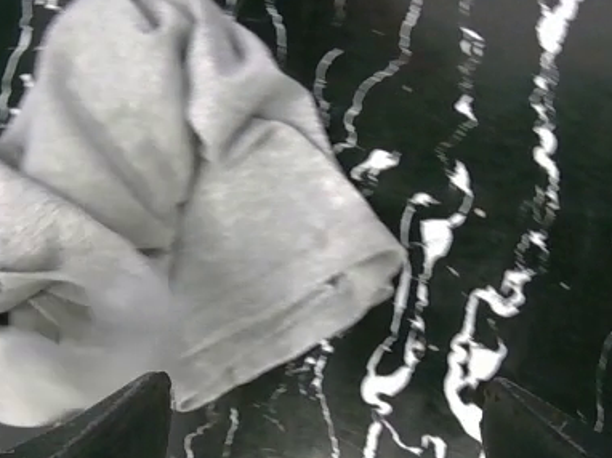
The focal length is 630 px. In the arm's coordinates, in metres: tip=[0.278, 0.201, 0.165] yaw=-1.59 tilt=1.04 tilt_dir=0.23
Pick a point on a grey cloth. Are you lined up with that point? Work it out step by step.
Grey cloth: pixel (164, 216)
Where the gripper would land if lowered straight down: (452, 391)
Offset right in the image ≈ -0.138 m
Offset up in the image ≈ 0.089 m
Image right, in the arm's axes = (cos(yaw), sin(yaw)) = (cos(-1.59), sin(-1.59)) = (-0.019, -1.000)
Image up, in the arm's axes = (-sin(yaw), cos(yaw)) = (1.000, -0.019)
Move = offset right · image right + offset up · image up = -0.138 · (-0.019, -1.000) + 0.089 · (1.000, -0.019) = (0.092, 0.136) m
Goal = tip + move = (0.278, 0.201) + (0.092, 0.136) = (0.370, 0.337) m
Distance to move = √(0.092² + 0.136²) = 0.164 m
Lined up (within 0.02 m)? 0.164 ≥ 0.02, so no
